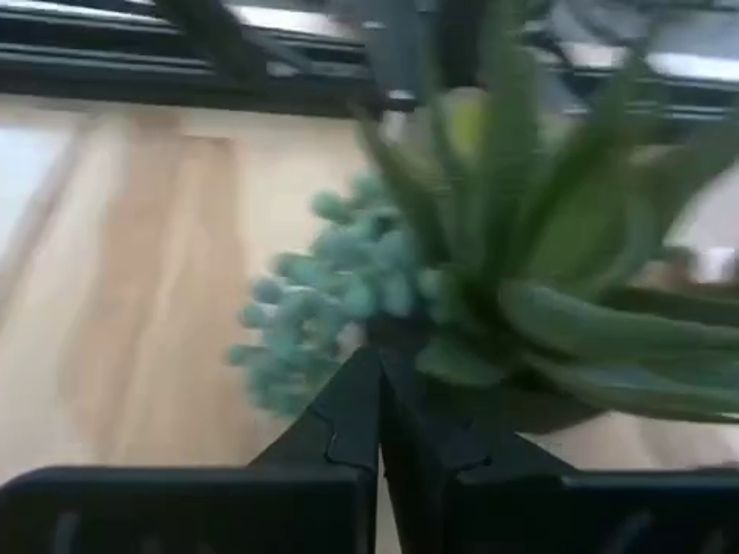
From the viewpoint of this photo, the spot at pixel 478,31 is 28.8 cm away.
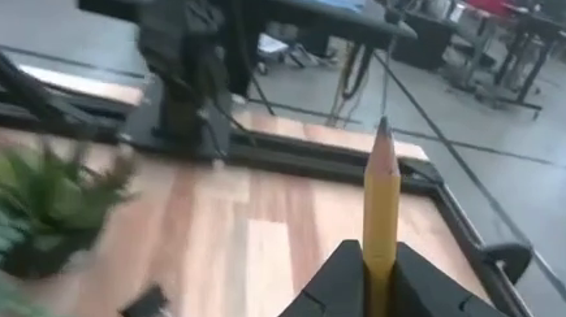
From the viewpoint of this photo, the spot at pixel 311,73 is 371.1 cm away.
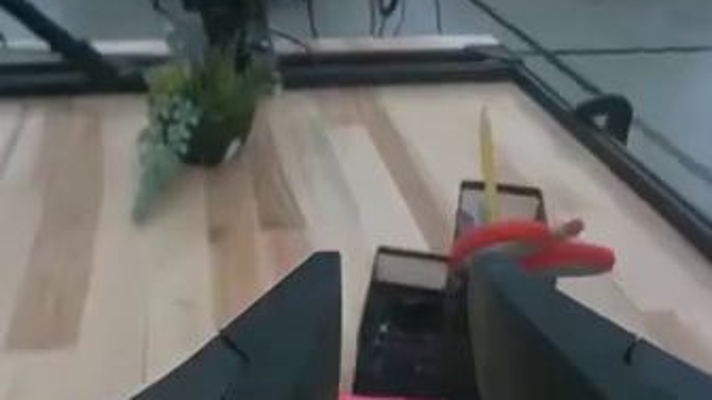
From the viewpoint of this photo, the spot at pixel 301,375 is 6.8 cm away.
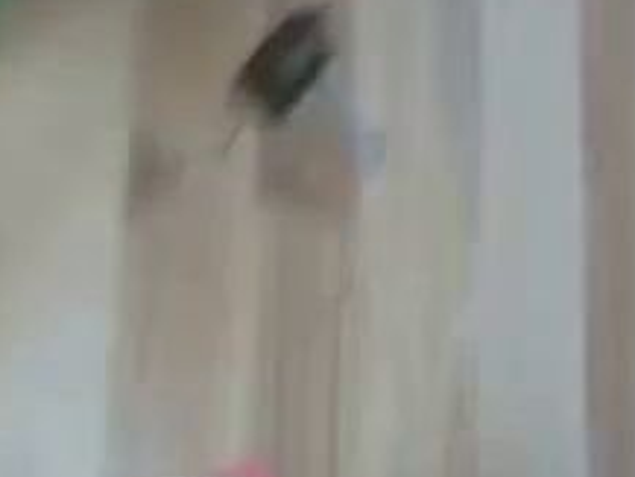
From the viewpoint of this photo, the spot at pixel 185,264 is 29.2 cm away.
